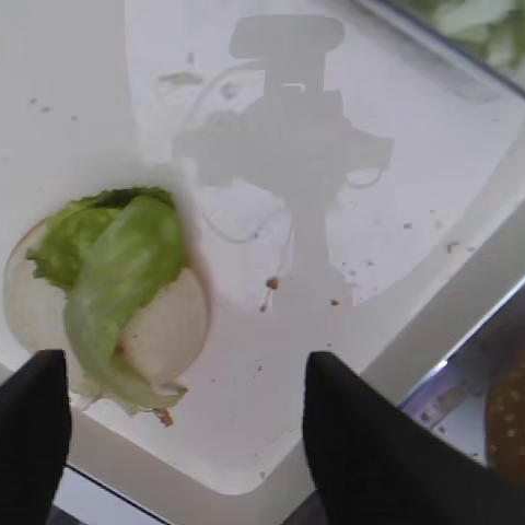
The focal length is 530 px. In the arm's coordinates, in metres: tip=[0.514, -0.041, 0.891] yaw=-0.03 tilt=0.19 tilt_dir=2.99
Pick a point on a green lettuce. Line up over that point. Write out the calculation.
Green lettuce: pixel (119, 273)
Going straight down, the gripper lands at: (238, 231)
Error right in the picture ≈ -0.042 m
Error up in the picture ≈ -0.009 m
Picture right, in the arm's axes = (cos(yaw), sin(yaw)) = (cos(-0.03), sin(-0.03)) = (1.000, -0.030)
Picture up, in the arm's axes = (-sin(yaw), cos(yaw)) = (0.030, 1.000)
Move = error right · picture right + error up · picture up = -0.042 · (1.000, -0.030) + (-0.009) · (0.030, 1.000) = (-0.042, -0.008) m
Goal = tip + move = (0.514, -0.041) + (-0.042, -0.008) = (0.472, -0.049) m
Length of the move = √((-0.042)² + (-0.008)²) = 0.043 m
Lined up already (within 0.02 m)? 0.043 ≥ 0.02, so no
